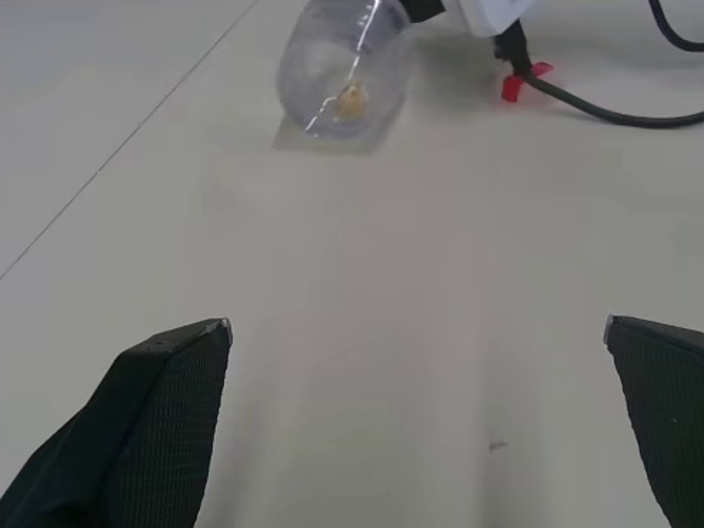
In the depth comparison of pixel (112, 405) and pixel (279, 414), the closer one is pixel (112, 405).
Comparing pixel (226, 300) with pixel (493, 126), the nearer to the camera is pixel (226, 300).
Comparing how far pixel (449, 89) and pixel (230, 219) are from the camera, the farther is pixel (449, 89).
The depth of pixel (350, 87) is 30.7 centimeters.
From pixel (112, 405) to pixel (279, 414) it is 12.9 centimeters.
